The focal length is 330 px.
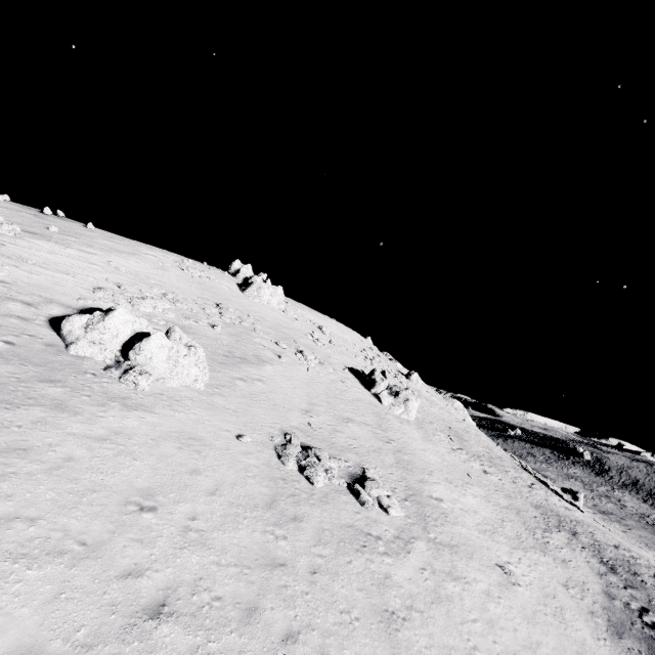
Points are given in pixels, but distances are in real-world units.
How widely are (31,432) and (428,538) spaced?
1650cm

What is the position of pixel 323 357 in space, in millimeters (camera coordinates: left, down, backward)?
(405, 3414, -37031)

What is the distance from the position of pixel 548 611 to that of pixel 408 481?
8.09m

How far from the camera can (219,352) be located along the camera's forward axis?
23.6 meters

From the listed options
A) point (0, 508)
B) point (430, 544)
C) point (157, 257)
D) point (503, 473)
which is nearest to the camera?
point (0, 508)

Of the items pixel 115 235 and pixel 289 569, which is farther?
pixel 115 235

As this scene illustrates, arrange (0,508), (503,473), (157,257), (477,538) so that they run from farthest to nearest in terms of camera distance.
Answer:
(157,257), (503,473), (477,538), (0,508)

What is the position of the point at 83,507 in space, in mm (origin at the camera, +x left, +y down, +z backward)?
(6545, 4816, -8781)

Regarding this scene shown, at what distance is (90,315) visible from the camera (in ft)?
52.4

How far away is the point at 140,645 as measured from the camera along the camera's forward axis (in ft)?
21.8

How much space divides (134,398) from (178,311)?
13799 millimetres

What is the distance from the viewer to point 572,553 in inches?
841

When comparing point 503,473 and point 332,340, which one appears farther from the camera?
point 332,340

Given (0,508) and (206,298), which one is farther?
(206,298)

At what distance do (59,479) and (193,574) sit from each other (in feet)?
15.2

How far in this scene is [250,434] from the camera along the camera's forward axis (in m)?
16.2

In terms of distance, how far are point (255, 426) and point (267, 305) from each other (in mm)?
28001

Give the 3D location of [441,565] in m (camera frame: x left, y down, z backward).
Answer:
(-4.93, 10.29, -14.16)

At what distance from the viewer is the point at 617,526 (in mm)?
46781

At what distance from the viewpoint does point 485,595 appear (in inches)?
540

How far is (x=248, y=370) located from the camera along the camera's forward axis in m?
23.2

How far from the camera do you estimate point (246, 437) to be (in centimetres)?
1552

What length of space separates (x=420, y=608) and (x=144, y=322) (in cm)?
1729
